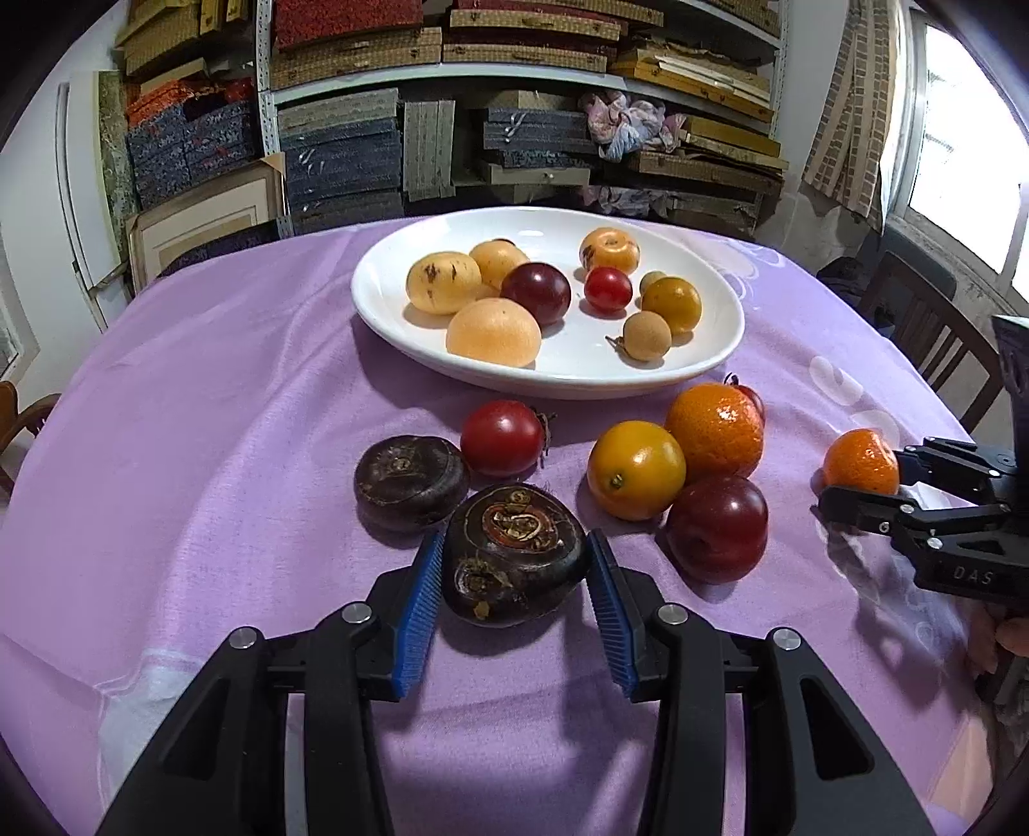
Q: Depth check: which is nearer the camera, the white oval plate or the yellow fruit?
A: the yellow fruit
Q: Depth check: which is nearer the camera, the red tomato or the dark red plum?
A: the dark red plum
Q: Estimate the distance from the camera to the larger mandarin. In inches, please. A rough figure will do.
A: around 6in
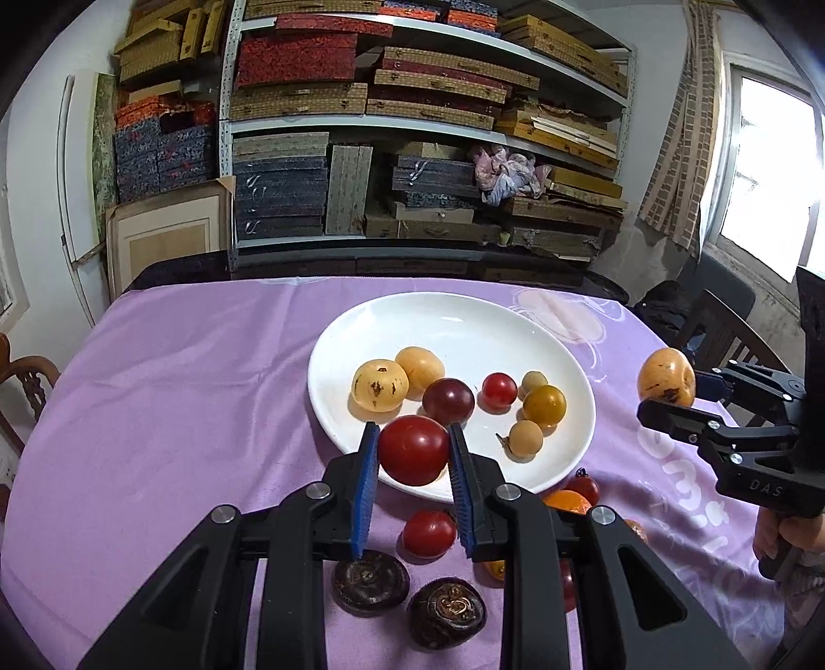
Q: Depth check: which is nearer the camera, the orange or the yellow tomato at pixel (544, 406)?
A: the orange
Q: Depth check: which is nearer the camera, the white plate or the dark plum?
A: the dark plum
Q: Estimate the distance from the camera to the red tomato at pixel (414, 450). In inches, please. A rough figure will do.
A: around 4in
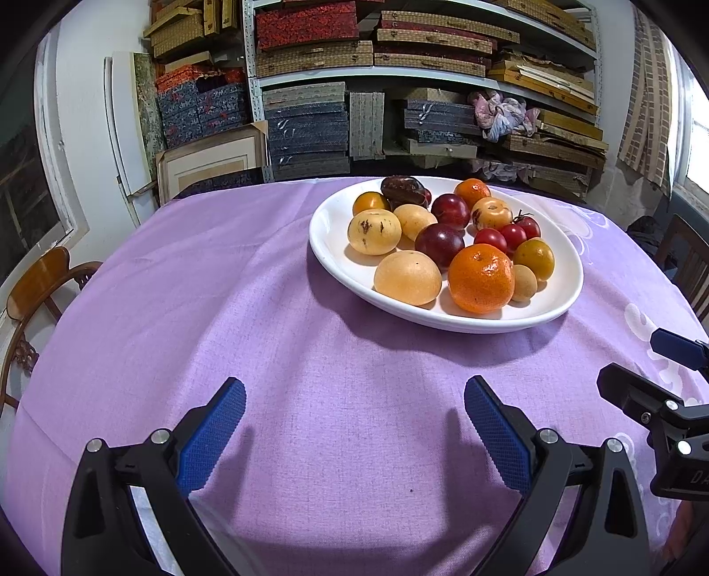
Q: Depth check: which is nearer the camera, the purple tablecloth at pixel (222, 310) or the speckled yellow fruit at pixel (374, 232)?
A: the purple tablecloth
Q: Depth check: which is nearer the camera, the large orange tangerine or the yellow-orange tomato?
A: the large orange tangerine
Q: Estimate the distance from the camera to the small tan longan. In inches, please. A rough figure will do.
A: around 7in
